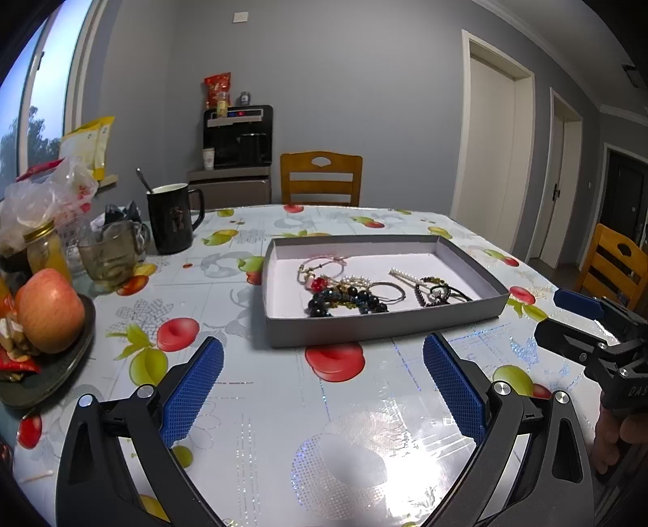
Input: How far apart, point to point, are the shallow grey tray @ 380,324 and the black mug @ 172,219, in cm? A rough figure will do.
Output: The distance is about 37 cm.
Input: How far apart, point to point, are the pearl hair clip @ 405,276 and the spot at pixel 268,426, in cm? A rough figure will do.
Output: The distance is about 26 cm.
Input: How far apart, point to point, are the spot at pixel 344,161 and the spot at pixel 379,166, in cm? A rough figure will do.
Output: The distance is about 36 cm.
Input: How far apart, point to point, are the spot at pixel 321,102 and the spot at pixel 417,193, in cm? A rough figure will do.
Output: The distance is about 86 cm.
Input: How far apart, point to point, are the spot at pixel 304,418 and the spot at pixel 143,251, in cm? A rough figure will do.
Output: The distance is about 38 cm.
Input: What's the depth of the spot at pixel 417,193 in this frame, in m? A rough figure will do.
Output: It's 1.56 m away.
